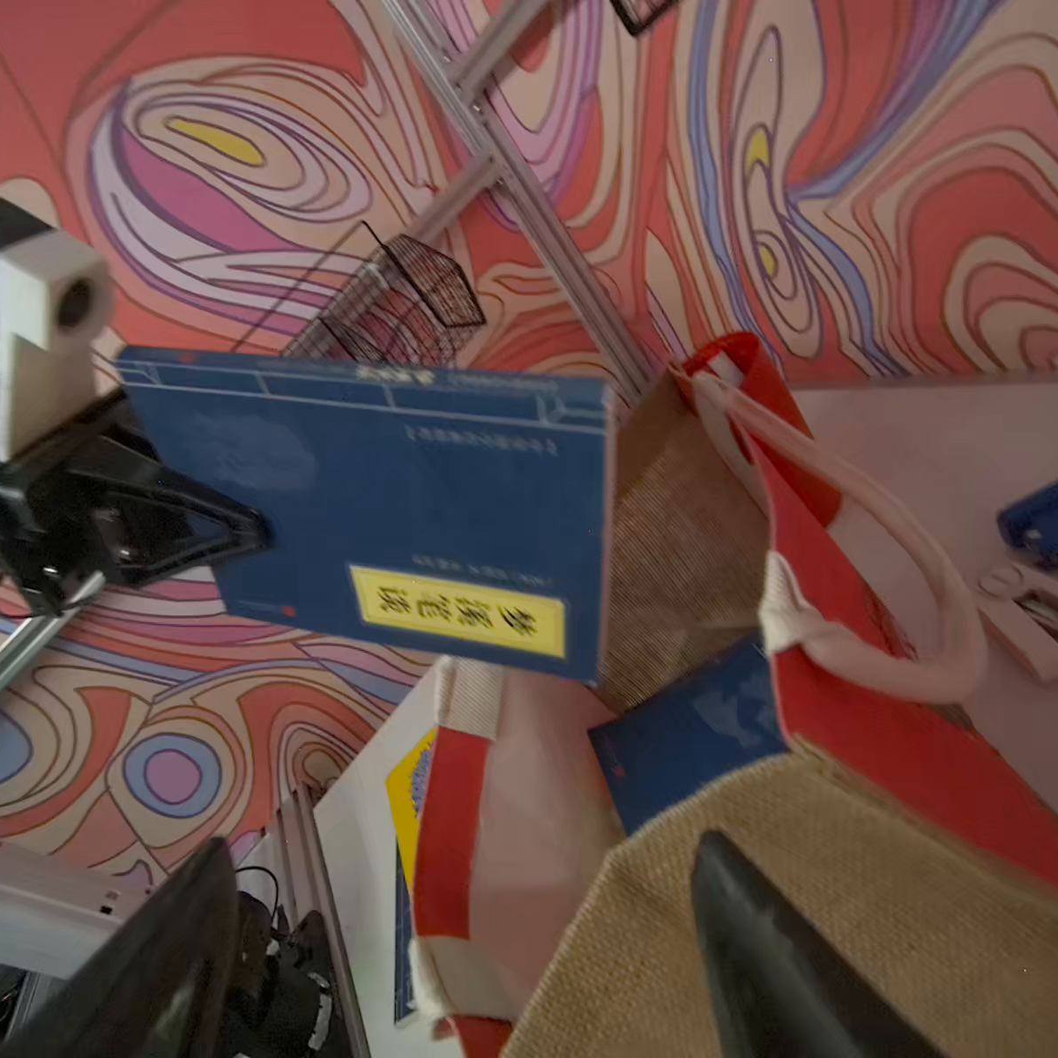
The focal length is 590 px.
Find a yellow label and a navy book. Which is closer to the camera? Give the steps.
Yellow label: at (422, 604), depth ≈ 25.5 cm
Navy book: at (428, 482), depth ≈ 22.0 cm
Comparison: 22.0 < 25.5
Closer to the camera: navy book
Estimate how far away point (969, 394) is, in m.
0.503
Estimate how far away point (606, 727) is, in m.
0.394
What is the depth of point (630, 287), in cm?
80.6
